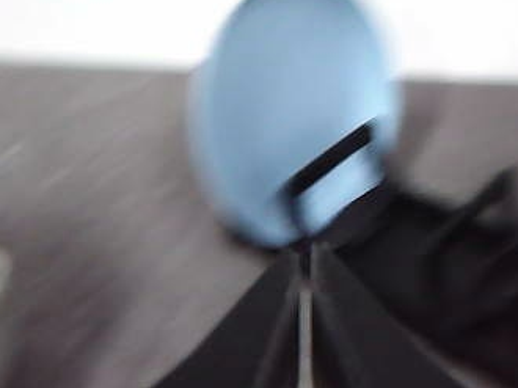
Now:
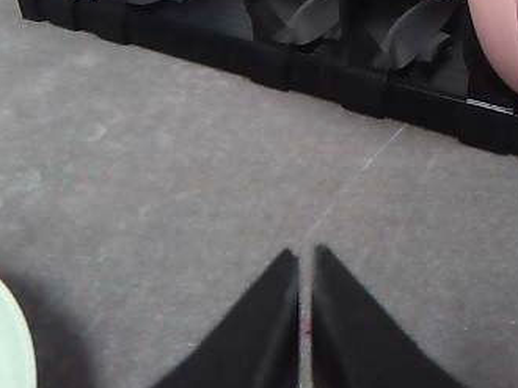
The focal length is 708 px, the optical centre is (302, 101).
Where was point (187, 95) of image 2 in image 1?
hidden
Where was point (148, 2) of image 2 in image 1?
[334, 245]
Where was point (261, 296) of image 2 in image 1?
on the gripper
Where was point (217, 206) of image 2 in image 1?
out of view
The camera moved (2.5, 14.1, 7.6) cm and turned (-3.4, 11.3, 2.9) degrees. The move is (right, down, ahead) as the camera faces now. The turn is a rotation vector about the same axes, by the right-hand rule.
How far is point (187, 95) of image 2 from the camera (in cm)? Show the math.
Match in image 1: hidden, so can't triangulate
Depth by eye ≈ 39.2 cm
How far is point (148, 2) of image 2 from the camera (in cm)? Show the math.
Match in image 1: (334, 245)
Lens distortion: small
Without the rotation = (334, 245) rotated by (3.4, -11.3, -2.9) degrees = (200, 205)
Disparity in y = 205 - 2 = 203 px
Pixels from centre = 205 - 101 = 104 px
Depth = (focal length × move down - pixels from centre × move ahead) / disparity = (708 × 14.1 - 104 × 7.6) / 203 = (9982.8 - 790.4) / 203 = 9192.4 / 203 = 45.3 cm
